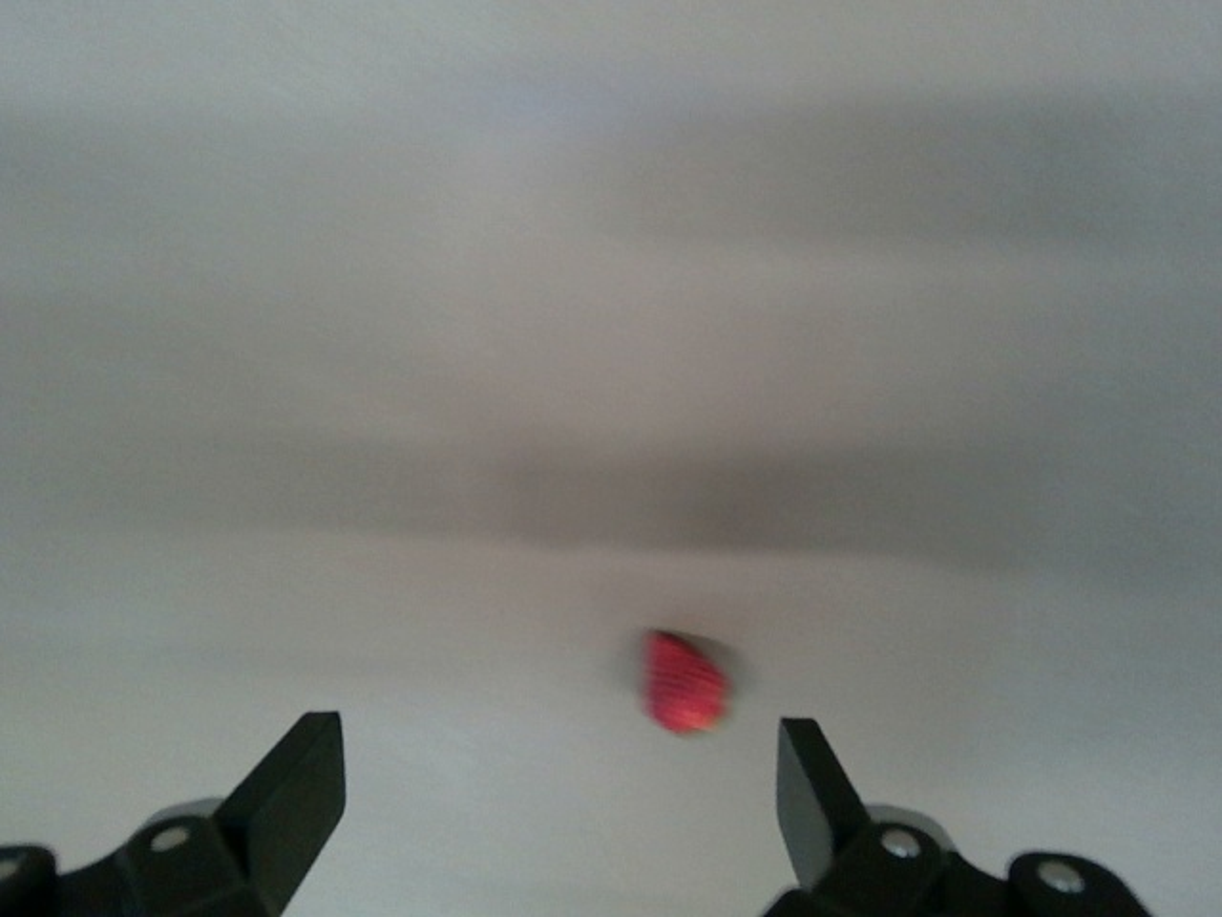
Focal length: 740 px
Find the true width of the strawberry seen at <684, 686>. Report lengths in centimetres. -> About 2.9 cm.
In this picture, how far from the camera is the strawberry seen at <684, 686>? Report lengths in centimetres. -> About 26.3 cm.
